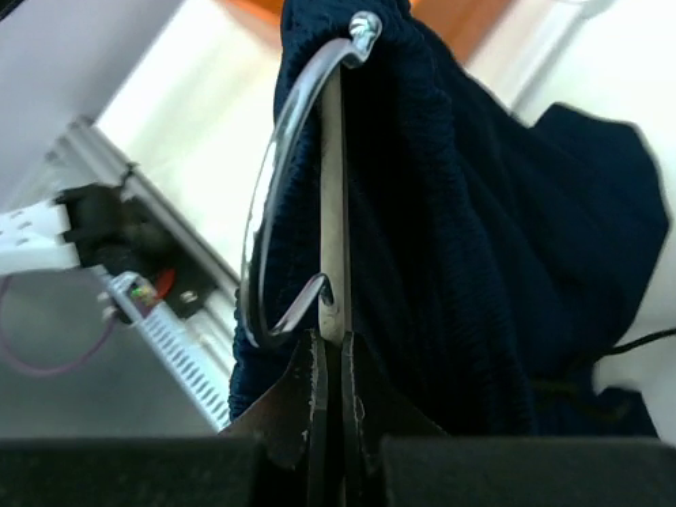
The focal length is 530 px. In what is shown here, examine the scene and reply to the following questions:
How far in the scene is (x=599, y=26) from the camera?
53.2cm

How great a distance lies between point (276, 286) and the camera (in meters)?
0.161

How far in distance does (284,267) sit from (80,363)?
0.661 metres

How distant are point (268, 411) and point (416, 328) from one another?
0.393ft

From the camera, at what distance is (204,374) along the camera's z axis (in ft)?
2.056

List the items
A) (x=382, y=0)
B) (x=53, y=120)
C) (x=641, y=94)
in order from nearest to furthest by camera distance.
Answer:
(x=382, y=0)
(x=641, y=94)
(x=53, y=120)

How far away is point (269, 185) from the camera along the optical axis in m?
0.142

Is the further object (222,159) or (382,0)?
(222,159)

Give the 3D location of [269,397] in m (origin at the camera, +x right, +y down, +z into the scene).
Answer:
(-0.012, 0.025, 0.093)

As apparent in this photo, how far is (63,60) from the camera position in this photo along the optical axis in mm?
775

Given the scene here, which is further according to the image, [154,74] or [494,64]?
[154,74]

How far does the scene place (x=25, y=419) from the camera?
735mm

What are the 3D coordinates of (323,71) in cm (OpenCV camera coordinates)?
(-0.4, -5.0, 14.7)

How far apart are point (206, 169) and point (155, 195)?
0.273 feet

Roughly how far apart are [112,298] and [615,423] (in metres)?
0.610

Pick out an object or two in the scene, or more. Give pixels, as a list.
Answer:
- hanger (332, 182)

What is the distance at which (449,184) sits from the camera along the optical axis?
0.627ft

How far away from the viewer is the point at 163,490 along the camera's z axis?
3.1cm
